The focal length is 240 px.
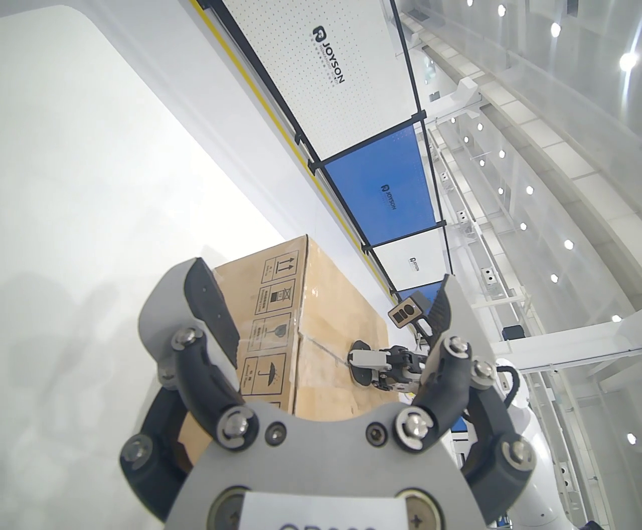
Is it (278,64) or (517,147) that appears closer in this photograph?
(278,64)

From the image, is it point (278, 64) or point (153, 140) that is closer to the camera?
point (153, 140)

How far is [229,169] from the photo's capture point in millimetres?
1401

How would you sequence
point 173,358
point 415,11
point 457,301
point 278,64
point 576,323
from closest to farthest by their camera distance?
point 173,358 < point 457,301 < point 278,64 < point 576,323 < point 415,11

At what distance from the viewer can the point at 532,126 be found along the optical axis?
4.788 meters

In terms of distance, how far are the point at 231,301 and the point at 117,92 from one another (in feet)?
0.996

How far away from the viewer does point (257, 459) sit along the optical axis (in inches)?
2.05

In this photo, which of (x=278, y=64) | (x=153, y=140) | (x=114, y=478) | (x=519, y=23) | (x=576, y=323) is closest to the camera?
(x=114, y=478)

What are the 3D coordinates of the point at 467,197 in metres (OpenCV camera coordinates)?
(3.896, -1.888, 6.500)

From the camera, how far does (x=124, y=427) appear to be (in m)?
0.211

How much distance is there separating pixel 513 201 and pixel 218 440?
25.645 ft

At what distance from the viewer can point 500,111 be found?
526.4 cm

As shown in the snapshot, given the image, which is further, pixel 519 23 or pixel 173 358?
pixel 519 23

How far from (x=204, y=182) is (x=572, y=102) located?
6503 millimetres

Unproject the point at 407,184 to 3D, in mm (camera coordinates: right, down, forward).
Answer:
(959, -954, 2786)

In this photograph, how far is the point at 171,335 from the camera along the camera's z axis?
0.077 m

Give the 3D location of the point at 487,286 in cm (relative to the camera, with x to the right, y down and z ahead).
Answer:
(407.1, 52.3, 593.9)

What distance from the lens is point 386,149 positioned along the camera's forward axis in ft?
8.080

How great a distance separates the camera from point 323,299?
0.900 feet

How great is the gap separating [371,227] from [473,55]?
20.660 ft

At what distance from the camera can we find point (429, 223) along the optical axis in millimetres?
3255

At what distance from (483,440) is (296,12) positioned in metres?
2.465

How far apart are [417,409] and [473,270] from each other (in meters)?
7.034
